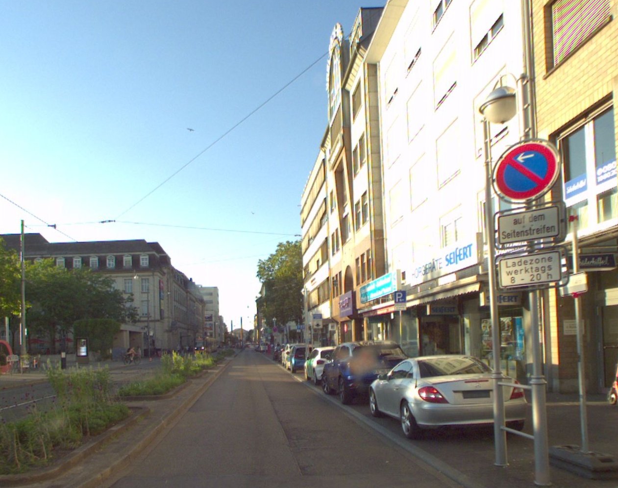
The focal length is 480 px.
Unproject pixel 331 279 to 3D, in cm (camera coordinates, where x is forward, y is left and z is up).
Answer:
(3893, -154, -293)

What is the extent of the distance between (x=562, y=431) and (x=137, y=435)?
6771 mm

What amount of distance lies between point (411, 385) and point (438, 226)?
1291 centimetres

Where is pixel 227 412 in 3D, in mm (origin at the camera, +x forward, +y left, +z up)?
(10771, 1990, -3953)

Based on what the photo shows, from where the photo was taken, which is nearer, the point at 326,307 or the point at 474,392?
the point at 474,392

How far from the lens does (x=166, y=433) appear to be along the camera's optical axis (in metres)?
7.87

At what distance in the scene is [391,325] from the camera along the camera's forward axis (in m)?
24.9

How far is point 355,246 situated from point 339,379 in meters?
19.4

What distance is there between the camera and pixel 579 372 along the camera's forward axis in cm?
1213

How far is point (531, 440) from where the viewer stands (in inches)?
282

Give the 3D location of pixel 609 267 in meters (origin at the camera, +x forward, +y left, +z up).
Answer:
(10.45, -5.85, -0.56)

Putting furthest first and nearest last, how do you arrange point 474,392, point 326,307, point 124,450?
point 326,307, point 474,392, point 124,450

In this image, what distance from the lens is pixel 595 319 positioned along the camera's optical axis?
1242 cm

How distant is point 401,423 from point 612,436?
2.91m

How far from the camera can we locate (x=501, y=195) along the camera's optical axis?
576cm

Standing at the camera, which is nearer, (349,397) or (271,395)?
(349,397)

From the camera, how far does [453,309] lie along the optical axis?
1735 cm

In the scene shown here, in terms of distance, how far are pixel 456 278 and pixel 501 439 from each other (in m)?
10.6

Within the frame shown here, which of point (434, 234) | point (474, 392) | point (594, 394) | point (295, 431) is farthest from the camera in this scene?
point (434, 234)

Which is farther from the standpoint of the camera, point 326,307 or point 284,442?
point 326,307

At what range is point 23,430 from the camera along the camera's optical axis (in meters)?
6.06

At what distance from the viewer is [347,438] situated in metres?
7.62

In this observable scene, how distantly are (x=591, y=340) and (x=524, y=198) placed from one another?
28.0ft
